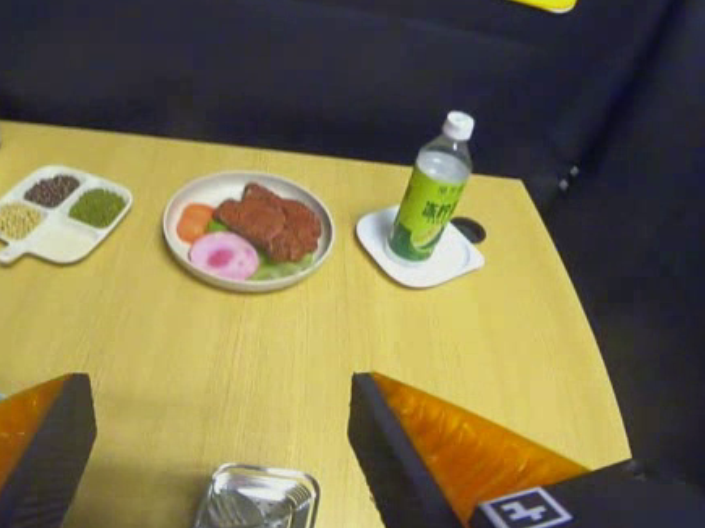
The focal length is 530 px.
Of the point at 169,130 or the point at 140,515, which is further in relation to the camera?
the point at 169,130

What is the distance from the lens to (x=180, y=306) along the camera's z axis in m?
0.527

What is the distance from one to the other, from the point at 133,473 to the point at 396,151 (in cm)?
66.9

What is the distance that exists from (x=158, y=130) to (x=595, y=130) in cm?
75.6

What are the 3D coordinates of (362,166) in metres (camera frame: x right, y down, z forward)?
(0.017, -0.165, 0.780)

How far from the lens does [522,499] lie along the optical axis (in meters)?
0.084

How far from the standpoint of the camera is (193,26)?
631 millimetres

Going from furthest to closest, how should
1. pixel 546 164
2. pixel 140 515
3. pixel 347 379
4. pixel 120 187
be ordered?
pixel 546 164 > pixel 120 187 > pixel 347 379 > pixel 140 515

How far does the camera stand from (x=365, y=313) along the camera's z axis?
567 mm

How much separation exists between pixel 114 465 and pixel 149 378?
10.5cm

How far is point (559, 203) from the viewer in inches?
40.59

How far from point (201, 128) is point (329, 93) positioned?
21.0cm

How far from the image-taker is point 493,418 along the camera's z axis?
19.46 inches

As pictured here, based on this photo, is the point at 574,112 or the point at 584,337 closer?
the point at 584,337

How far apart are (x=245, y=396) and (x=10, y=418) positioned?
0.375m

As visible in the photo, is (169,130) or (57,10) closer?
(57,10)

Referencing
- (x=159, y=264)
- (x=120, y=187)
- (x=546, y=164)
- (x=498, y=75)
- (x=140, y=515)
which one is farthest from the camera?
(x=546, y=164)

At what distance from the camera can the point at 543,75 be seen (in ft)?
2.484

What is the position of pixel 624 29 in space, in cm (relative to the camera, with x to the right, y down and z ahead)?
(46.4, -39.1, 69.6)

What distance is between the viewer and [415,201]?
56.3 centimetres

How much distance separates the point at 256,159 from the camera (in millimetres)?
755

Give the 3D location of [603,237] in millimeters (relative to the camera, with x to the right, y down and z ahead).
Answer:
(473, -37, 916)

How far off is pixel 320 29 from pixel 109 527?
2.313ft
